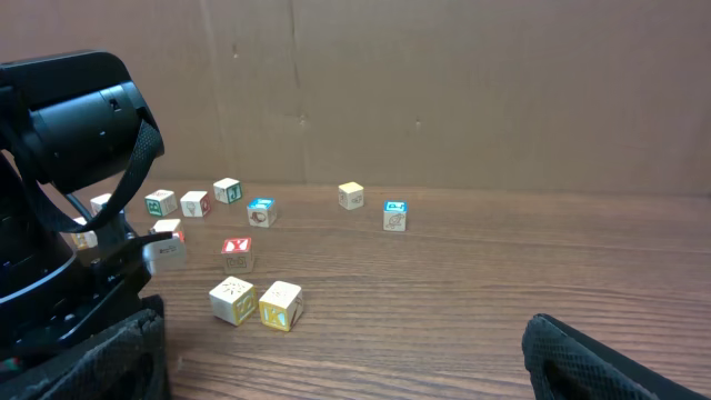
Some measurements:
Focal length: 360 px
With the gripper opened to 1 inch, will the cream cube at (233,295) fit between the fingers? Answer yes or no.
No.
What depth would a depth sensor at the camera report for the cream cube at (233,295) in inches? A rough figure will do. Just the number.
13
